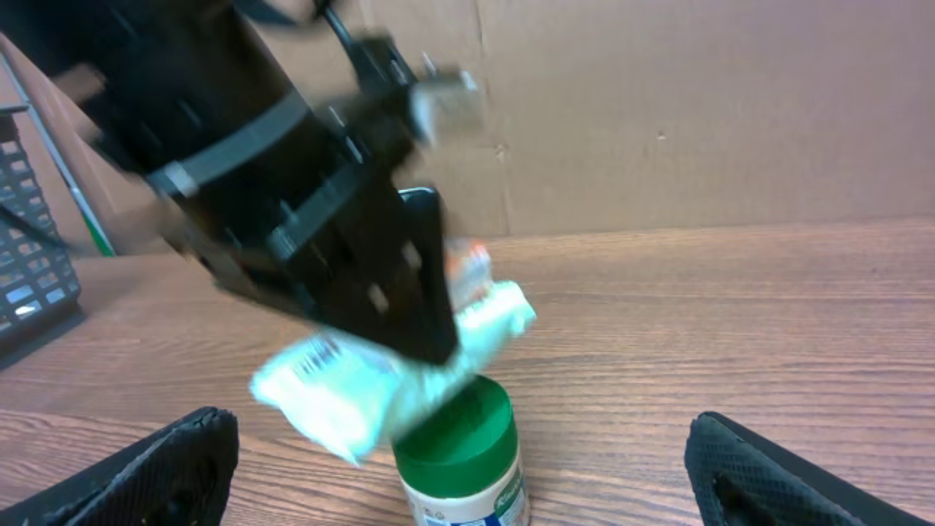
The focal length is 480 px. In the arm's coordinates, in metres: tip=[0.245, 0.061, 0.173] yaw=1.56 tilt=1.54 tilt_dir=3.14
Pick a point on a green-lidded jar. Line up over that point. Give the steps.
Green-lidded jar: pixel (459, 466)
Spot straight below the gripper: below the image
Error right in the image ≈ -0.021 m
Error up in the image ≈ 0.084 m
Image right, in the arm's axes = (cos(yaw), sin(yaw)) = (cos(1.56), sin(1.56)) = (0.011, 1.000)
Image up, in the arm's axes = (-sin(yaw), cos(yaw)) = (-1.000, 0.011)
Move = error right × image right + error up × image up = -0.021 × (0.011, 1.000) + 0.084 × (-1.000, 0.011) = (-0.084, -0.020) m
New position = tip + move = (0.245, 0.061) + (-0.084, -0.020) = (0.161, 0.041) m
Distance to move = √((-0.084)² + (-0.020)²) = 0.086 m
Already lined up (within 0.02 m)? 0.086 ≥ 0.02, so no
